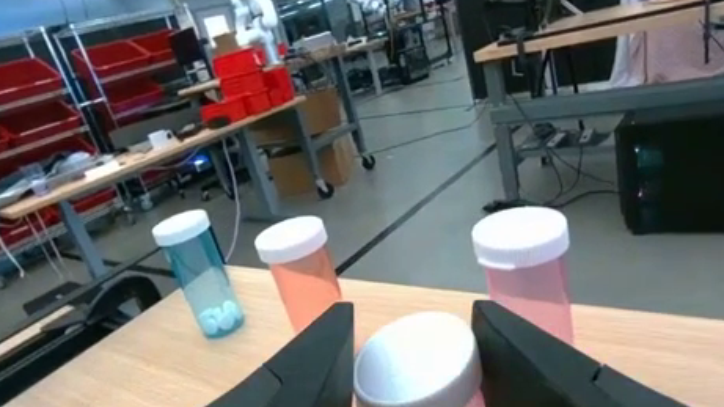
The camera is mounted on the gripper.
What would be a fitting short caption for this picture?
Gripper among white-capped bottles
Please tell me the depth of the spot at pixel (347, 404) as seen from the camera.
0.09 m
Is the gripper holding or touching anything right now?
A bottle with a white cap is between the gripper's fingers, and it looks to be gripped or about to be.
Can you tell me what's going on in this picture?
A gripper reaches around one of several translucent, white-capped bottles on a wooden tabletop, with a workshop of benches, red bins and equipment behind.
